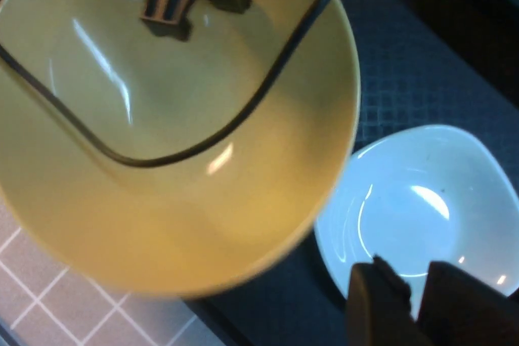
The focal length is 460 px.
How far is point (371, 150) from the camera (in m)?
0.303
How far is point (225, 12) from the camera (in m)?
0.307
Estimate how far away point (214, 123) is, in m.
0.333
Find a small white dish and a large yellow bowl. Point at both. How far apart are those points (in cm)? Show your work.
Small white dish: pixel (424, 203), depth ≈ 31.5 cm
Large yellow bowl: pixel (166, 188), depth ≈ 32.9 cm
Gap across the image ≈ 17.9 cm
Depth gap = 32.9 − 31.5 = 1.4 cm
Total distance = √(gap across the image² + depth gap²) = √(17.9² + 1.4²) = 18.0 cm
